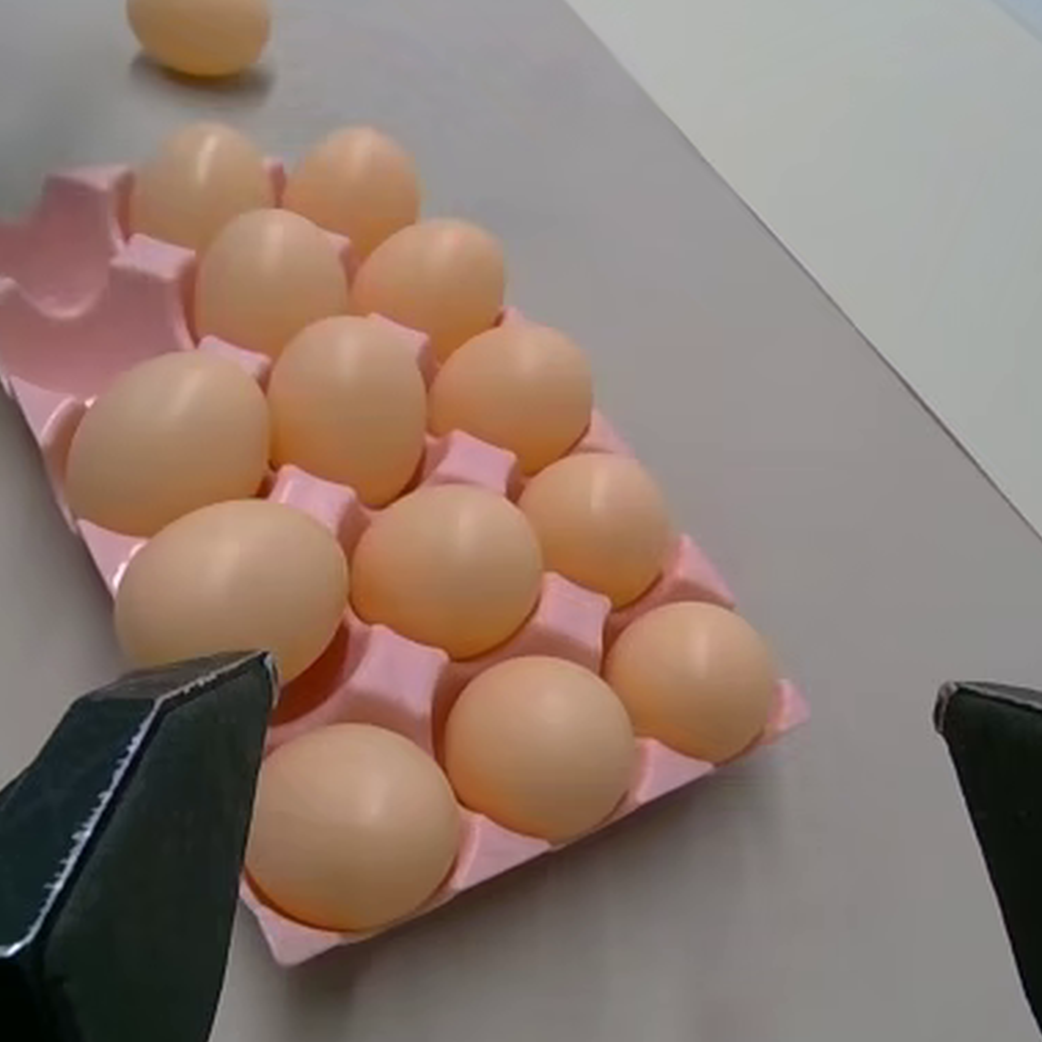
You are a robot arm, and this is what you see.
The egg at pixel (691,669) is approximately 1.6in in width.
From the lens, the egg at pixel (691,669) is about 9.4in away.
